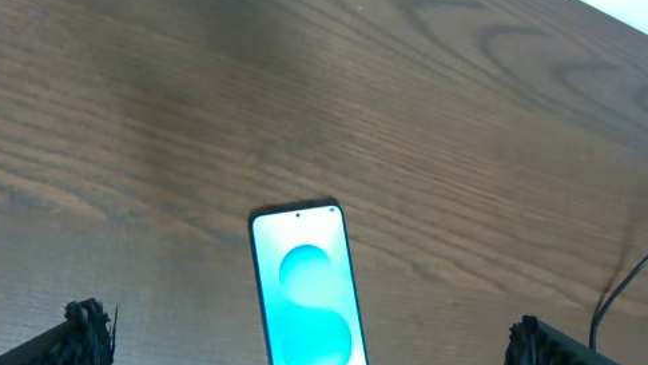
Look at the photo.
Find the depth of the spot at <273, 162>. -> ~33.6 cm
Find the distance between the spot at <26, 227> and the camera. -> ~26.5 cm
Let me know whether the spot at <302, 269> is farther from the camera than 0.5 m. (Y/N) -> N
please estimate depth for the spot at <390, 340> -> ~35.0 cm
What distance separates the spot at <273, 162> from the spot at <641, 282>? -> ~43.1 cm
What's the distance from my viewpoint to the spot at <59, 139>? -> ~28.0 cm
